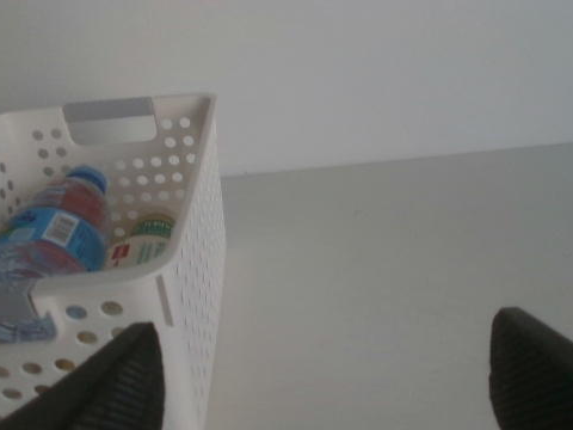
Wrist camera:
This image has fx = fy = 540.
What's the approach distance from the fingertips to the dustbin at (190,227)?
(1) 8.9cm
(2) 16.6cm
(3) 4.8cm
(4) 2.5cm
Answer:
2
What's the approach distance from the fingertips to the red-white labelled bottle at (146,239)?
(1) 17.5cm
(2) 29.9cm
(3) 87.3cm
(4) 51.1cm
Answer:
2
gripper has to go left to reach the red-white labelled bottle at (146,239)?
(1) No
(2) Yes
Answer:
2
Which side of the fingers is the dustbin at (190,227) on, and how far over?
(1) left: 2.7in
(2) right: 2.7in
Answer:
1
